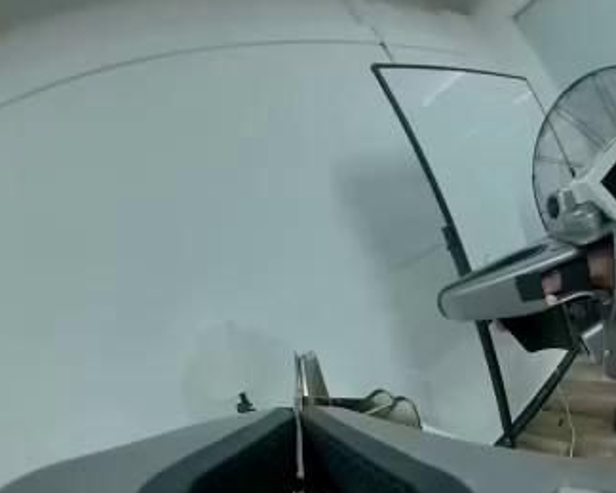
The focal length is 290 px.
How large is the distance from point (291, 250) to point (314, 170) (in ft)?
1.056

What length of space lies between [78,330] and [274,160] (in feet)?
2.831

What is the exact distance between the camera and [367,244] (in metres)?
1.061

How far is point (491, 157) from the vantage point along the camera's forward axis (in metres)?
1.031

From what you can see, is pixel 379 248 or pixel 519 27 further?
pixel 519 27

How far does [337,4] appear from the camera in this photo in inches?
52.64

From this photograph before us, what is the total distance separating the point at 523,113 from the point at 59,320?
7.014 feet

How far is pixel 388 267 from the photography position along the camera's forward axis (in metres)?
1.069

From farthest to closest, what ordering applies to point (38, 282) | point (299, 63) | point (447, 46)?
point (447, 46)
point (299, 63)
point (38, 282)

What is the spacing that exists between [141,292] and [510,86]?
1.909 meters

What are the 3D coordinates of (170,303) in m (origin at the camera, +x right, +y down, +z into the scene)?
(-0.422, 0.173, 0.815)

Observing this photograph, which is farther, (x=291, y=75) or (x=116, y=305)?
(x=291, y=75)

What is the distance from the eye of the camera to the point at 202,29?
1057 millimetres

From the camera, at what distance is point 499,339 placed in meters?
1.185

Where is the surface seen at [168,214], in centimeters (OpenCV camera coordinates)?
(-45.0, -10.7, 86.9)

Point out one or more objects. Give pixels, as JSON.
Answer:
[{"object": "utensil", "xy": [308, 398]}]

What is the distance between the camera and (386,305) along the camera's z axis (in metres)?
1.034

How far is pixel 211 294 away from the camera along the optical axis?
85.9 cm
